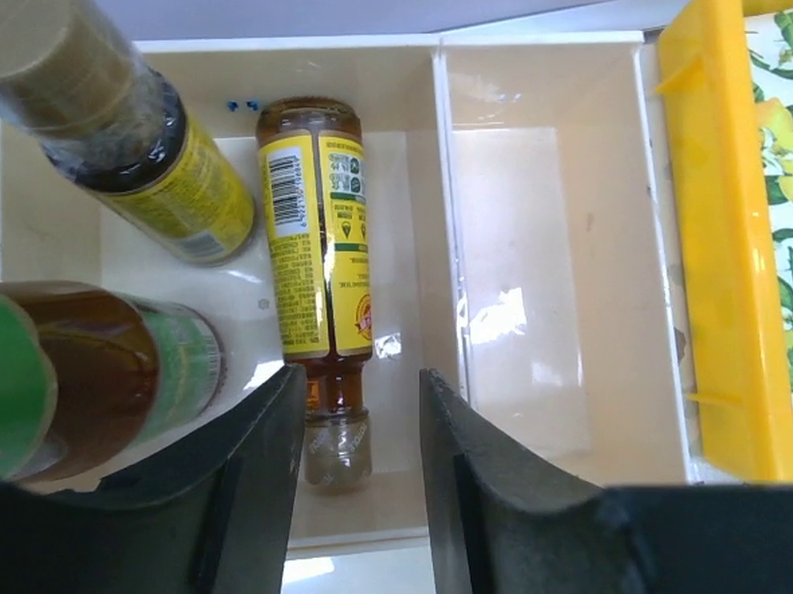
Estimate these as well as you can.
How far must I push the gripper forward so the fingertips line up with the yellow tray seen at (x=750, y=441)?
0.3 inches
Left or right of the gripper: the yellow tray seen at (x=750, y=441)?
(A) left
(B) right
(B) right
